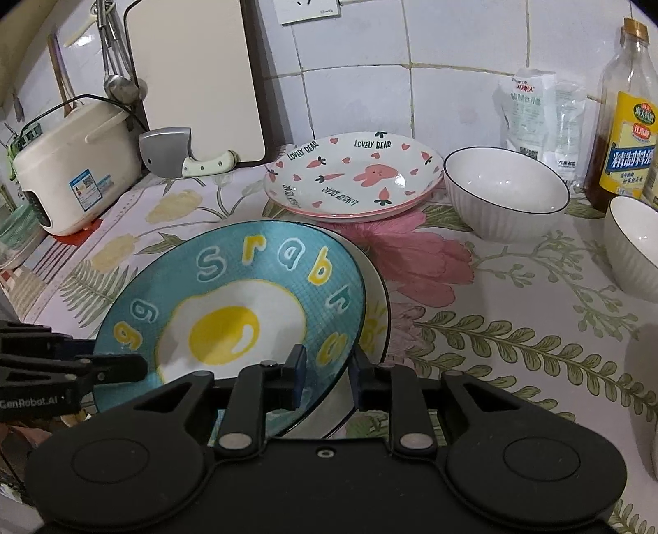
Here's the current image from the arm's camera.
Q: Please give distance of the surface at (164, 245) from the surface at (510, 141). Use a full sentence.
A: The Euclidean distance from the surface at (164, 245) to the surface at (510, 141) measures 43.4 centimeters.
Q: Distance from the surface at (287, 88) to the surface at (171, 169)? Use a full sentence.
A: The 3D distance between the surface at (171, 169) and the surface at (287, 88) comes to 25.4 centimeters.
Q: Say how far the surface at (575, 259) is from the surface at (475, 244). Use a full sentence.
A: The segment joining the surface at (575, 259) and the surface at (475, 244) has a length of 10.7 centimeters.
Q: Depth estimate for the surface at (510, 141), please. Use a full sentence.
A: The distance from the camera to the surface at (510, 141) is 28.6 centimeters.
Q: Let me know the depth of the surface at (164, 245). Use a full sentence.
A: The camera's distance to the surface at (164, 245) comes out to 33.3 centimeters.
